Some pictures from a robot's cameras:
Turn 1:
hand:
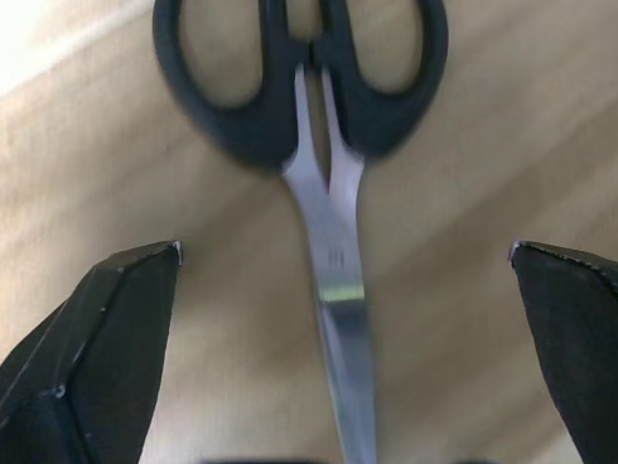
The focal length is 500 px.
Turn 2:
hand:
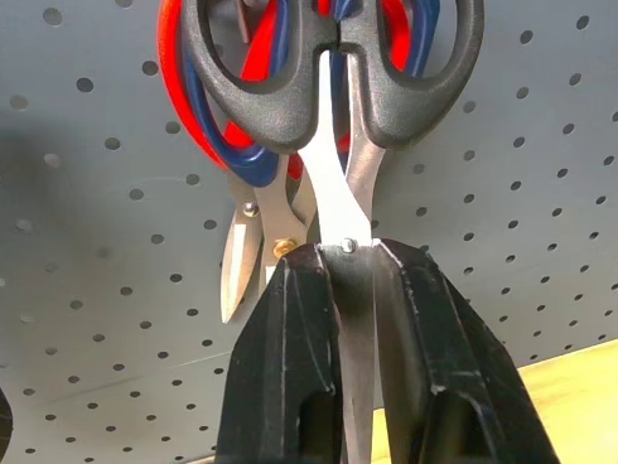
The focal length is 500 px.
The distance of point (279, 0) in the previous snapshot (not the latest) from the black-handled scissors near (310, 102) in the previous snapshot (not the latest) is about 25 mm.
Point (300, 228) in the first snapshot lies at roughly 114 mm from the camera.
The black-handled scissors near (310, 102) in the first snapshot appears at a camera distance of 115 mm.
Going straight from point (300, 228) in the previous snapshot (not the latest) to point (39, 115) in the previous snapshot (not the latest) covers 62 mm.
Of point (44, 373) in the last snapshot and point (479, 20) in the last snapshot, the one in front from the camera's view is point (479, 20) in the last snapshot.
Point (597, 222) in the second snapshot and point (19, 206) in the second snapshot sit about 293 mm from each other.
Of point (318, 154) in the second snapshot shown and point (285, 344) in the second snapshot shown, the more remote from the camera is point (318, 154) in the second snapshot shown.
